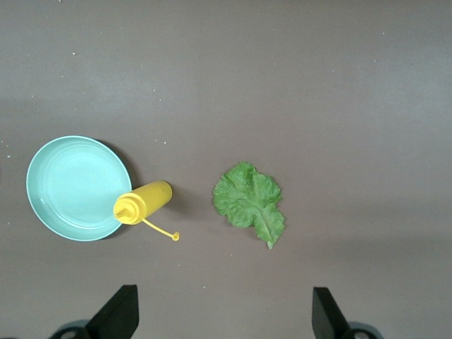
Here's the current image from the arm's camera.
> what's the in-plane offset to the yellow squeeze bottle at (137, 204) from the tool tip's line
Answer in centimeters. A rough figure will do.
left 14 and up 0
> Which way should I jog the tool to line it up with the leaf at (247, 195), left or right?
right
> How much farther forward along the approach axis is the leaf at (247, 195) than the fingertips, in centimeters? A rough figure will do. Number only.
39
